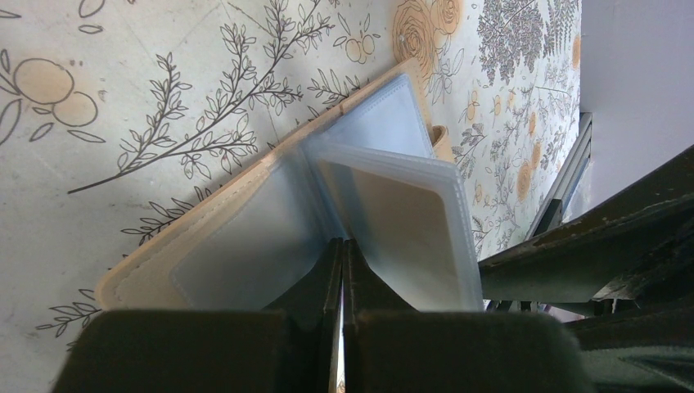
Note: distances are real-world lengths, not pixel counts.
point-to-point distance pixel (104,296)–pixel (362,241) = 8 centimetres
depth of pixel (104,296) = 9 centimetres
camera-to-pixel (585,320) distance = 9 centimetres
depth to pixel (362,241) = 14 centimetres
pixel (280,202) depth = 12 centimetres
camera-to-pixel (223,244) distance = 11 centimetres
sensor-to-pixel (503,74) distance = 27 centimetres
